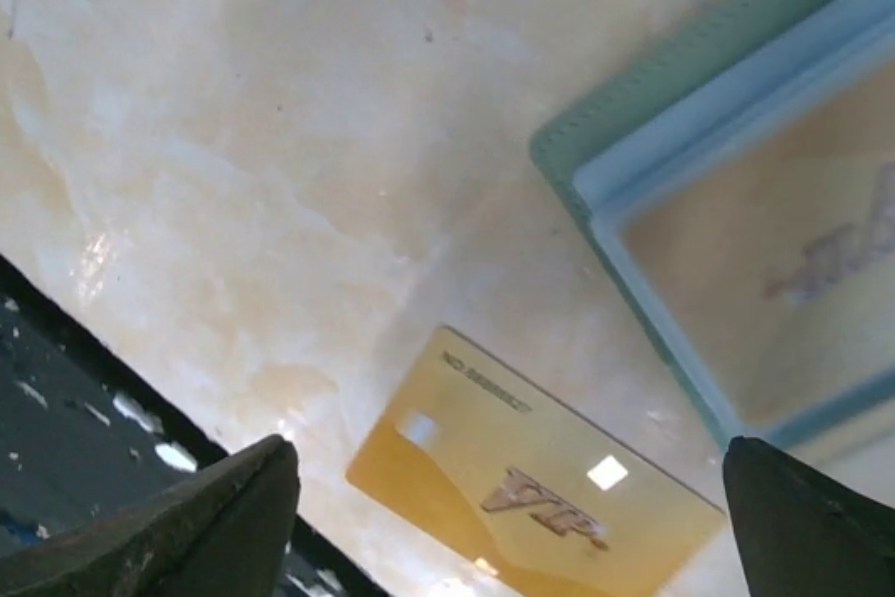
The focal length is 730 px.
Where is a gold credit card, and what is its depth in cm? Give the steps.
Pixel: (481, 459)
Opposite edges: (392, 400), (663, 581)
Apparent span = √((663 - 392)² + (581 - 400)²) = 326 px
Actual span ≈ 8.4 cm
Distance from the camera = focal length × actual span / apparent span = 730 × 8.4 / 326 = 18.8 cm
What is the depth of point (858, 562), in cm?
9.1
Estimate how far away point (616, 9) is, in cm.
14.3
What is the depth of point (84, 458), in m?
0.204
